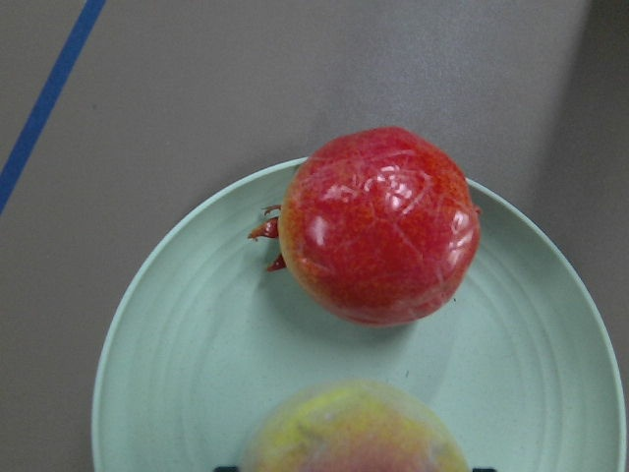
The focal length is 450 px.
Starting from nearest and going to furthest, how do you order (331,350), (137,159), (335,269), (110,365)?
1. (335,269)
2. (110,365)
3. (331,350)
4. (137,159)

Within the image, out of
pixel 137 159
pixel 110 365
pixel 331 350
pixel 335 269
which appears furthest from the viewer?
pixel 137 159

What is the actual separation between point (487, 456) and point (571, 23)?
0.236 m

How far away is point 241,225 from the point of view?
8.54 inches

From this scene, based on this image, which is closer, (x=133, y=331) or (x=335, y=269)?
(x=335, y=269)

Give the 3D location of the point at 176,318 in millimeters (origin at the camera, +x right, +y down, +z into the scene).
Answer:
(-64, 39, 211)

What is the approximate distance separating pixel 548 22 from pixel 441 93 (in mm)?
76

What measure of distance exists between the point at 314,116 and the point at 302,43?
0.043 metres

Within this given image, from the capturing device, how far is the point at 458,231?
6.40 inches

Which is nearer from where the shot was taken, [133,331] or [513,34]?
[133,331]

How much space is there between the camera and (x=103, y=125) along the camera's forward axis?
0.796ft

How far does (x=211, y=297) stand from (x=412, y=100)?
5.83 inches

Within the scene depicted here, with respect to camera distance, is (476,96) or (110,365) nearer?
(110,365)

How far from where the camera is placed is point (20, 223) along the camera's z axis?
0.771 ft

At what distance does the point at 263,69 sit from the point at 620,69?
0.649 ft

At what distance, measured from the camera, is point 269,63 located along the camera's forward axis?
0.248m

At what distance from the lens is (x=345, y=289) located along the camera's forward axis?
0.532ft

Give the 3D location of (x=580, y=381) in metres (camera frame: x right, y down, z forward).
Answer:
(0.122, 0.068, 0.208)

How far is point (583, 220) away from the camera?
0.782 ft

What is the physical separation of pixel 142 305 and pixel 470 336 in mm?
155

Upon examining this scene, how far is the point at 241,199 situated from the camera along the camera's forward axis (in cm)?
21.1

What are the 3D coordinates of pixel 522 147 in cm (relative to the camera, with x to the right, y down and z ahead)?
(11.2, -4.7, 24.4)

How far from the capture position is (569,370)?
0.211 m
